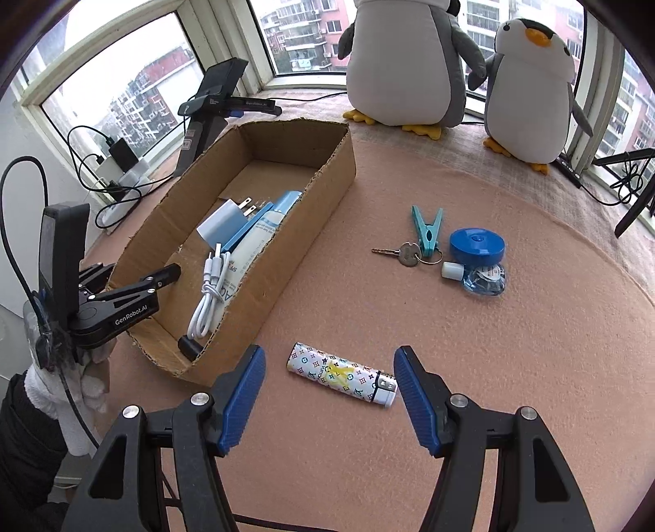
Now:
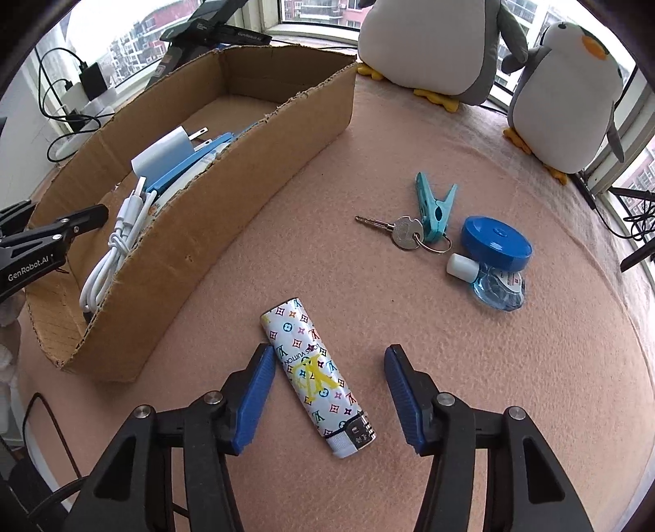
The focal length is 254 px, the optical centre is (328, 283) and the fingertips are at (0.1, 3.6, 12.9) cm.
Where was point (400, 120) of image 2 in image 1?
[394, 160]
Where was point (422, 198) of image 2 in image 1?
[417, 225]
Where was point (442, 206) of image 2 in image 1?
[431, 229]
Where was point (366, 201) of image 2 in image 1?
[378, 236]
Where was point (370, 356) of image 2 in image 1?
[394, 341]
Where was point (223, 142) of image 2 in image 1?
[269, 210]
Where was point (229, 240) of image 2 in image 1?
[288, 279]
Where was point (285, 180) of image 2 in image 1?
[319, 230]
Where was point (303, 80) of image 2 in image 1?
[314, 145]
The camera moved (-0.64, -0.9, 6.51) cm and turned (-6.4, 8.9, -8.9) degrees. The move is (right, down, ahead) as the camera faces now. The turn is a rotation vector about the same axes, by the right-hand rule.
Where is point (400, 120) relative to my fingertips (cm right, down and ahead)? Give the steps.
Match in image 1: (394, 160)
Lens distortion: too large to triangulate
Depth by eye ≈ 19.4 cm
Right of the camera ≈ 6.7 cm
Down from the camera ≈ -15.3 cm
From the fingertips = (right, down, depth) − fingertips = (6.7, -15.3, 19.4) − (0.1, 3.6, 12.9) = (6.6, -18.9, 6.5) cm
Would the fingertips close on that exact spot? no
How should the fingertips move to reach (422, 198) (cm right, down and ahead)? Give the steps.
Match in image 1: (417, 225)
Lens distortion: small
With the camera's turn undone = (417, 225) rotated by (6.4, -8.9, 8.9) degrees = (386, 209)
Disparity in x = 386 − 422 = -36 px
Pixels from centre = 386 − 328 = 58 px
Depth = (focal length × move right − pixels from centre × move ahead) / disparity = (254 × (-0.64) − 58 × 6.51) / (-36) = (-162.56 − 377.58) / (-36) = -540.14 / (-36) = 15.0 cm
Right of the camera ≈ 6.1 cm
Down from the camera ≈ -5.5 cm
From the fingertips = (right, down, depth) − fingertips = (6.1, -5.5, 15.0) − (0.1, 3.6, 12.9) = (6.0, -9.1, 2.1) cm
Would the fingertips close on that exact spot? no
